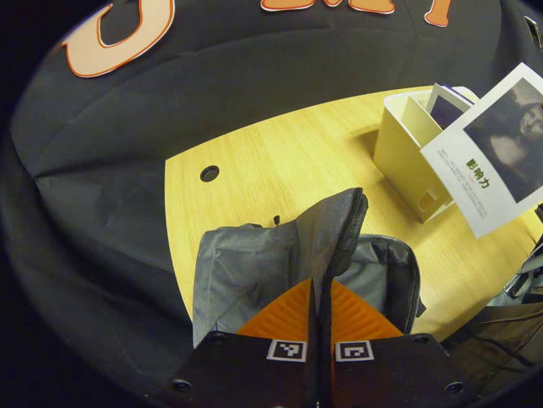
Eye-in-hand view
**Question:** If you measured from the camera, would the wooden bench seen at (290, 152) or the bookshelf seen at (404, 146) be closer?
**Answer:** The bookshelf.

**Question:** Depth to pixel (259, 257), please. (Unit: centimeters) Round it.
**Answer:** Around 41 centimeters.

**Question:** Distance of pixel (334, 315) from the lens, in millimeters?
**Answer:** Around 90 millimeters.

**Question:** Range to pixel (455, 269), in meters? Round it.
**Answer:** Around 0.31 meters.

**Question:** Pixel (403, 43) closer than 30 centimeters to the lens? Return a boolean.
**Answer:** False

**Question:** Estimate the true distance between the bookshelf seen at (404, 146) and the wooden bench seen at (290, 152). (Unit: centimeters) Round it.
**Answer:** Around 30 centimeters.

